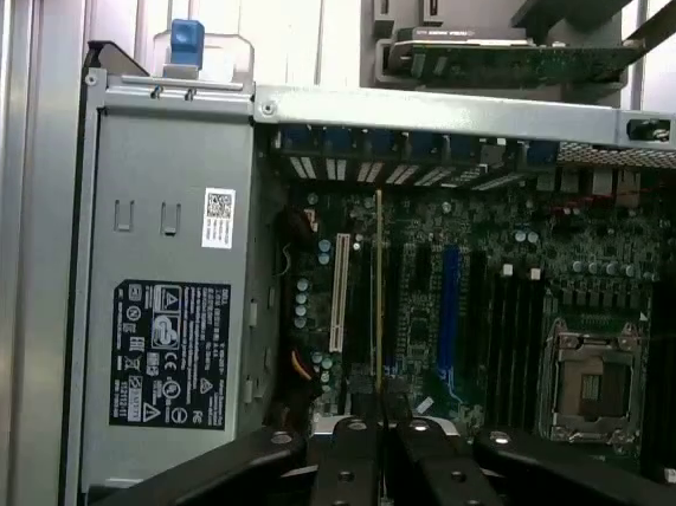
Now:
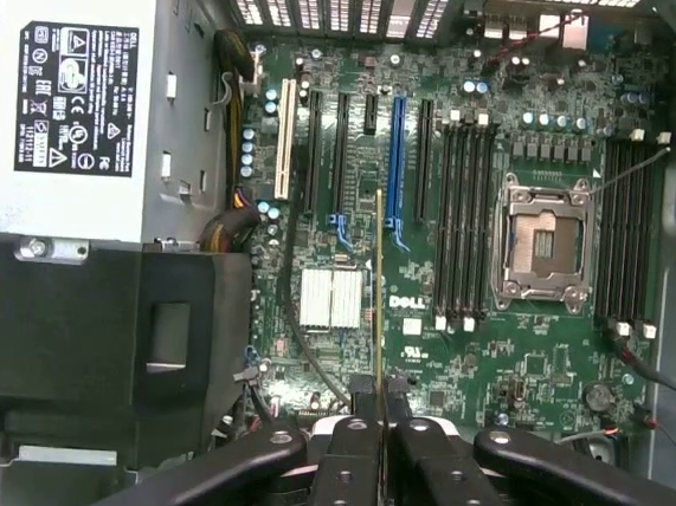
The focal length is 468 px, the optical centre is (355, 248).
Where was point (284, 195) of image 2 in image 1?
[339, 349]
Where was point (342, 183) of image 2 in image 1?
[394, 330]
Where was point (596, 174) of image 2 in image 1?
[643, 317]
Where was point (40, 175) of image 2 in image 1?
[135, 429]
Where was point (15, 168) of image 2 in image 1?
[111, 423]
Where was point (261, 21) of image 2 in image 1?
[315, 177]
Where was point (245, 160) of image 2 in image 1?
[299, 311]
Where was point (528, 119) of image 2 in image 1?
[577, 268]
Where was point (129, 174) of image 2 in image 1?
[222, 427]
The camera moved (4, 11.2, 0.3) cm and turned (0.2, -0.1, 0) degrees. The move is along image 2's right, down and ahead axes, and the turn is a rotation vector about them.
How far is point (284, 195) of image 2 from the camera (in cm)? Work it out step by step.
In image 1: (339, 349)
Lens distortion: small
With the camera's turn undone = (339, 349) rotated by (-0.2, 0.1, 0) degrees = (340, 351)
Parallax in y = 351 - 195 = 156 px
Pixels from centre = 351 - 248 = 103 px
Depth = (focal length · move down - pixels from centre · move ahead) / parallax = (468 · 11.2 - 103 · 0.3) / 156 = (5241.6 - 30.9) / 156 = 5210.7 / 156 = 33.4 cm
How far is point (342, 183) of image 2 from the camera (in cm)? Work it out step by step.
In image 1: (394, 330)
Lens distortion: small
With the camera's turn undone = (394, 330) rotated by (-0.2, 0.1, 0) degrees = (395, 332)
Parallax in y = 332 - 183 = 149 px
Pixels from centre = 332 - 248 = 84 px
Depth = (focal length · move down - pixels from centre · move ahead) / parallax = (468 · 11.2 - 84 · 0.3) / 149 = (5241.6 - 25.2) / 149 = 5216.4 / 149 = 35.0 cm
